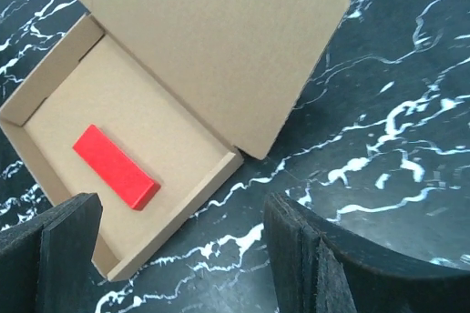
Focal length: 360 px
will need to grip the red block, how wide is it
In cm, please. about 2.8 centimeters
Now find how far the red block seen at x=131, y=184 is from the slim brown paper box seen at x=220, y=25. In cm, please. about 14.1 centimeters
I'm trying to tell which is farther from the camera, the red block or the slim brown paper box. the red block
